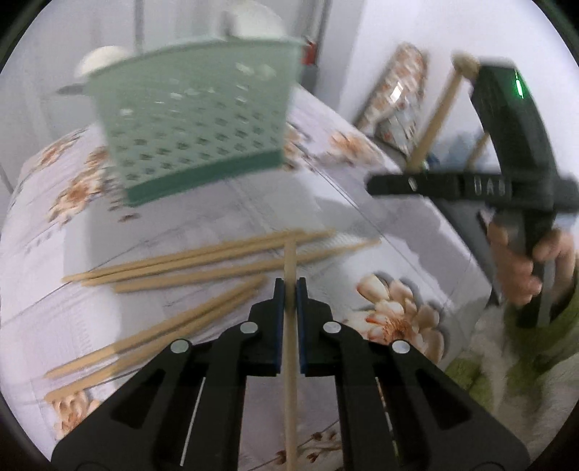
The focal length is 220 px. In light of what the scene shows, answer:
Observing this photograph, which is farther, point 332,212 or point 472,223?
point 472,223

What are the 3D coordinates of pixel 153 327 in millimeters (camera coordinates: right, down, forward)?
(-97, 68, 124)

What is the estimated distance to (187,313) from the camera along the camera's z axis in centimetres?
13.5

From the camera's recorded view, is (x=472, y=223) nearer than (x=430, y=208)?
No

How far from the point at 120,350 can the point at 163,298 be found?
0.055 m

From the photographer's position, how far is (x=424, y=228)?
0.738 ft

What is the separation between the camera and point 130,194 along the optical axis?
0.589 ft

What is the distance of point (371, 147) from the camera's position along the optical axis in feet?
1.028

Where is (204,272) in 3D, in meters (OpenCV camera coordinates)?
(-0.066, 0.032, 0.158)

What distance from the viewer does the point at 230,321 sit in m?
0.139

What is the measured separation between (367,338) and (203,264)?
13.6cm

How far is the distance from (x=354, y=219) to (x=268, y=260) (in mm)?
98

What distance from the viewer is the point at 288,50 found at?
0.476 feet

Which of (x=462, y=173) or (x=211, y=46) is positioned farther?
(x=211, y=46)

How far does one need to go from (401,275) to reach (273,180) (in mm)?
159

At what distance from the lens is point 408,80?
3.510 feet

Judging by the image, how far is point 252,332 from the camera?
7.8 centimetres
